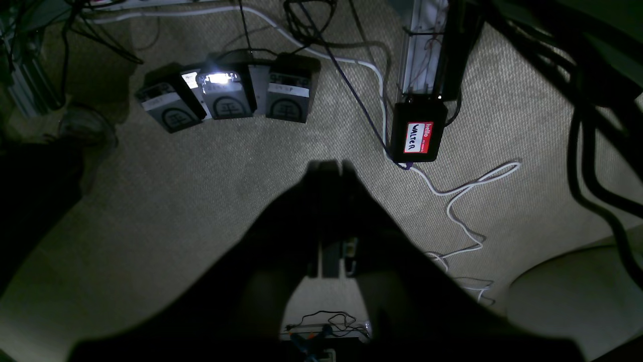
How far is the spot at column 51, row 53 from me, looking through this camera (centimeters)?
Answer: 50.6 cm
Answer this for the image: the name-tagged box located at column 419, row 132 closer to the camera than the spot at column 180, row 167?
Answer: yep
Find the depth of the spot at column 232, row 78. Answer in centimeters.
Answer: 51.3 cm
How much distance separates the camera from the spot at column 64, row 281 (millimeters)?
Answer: 1004 mm
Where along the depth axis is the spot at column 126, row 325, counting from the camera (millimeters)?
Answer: 1229 mm
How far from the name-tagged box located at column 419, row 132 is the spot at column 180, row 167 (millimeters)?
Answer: 566 mm
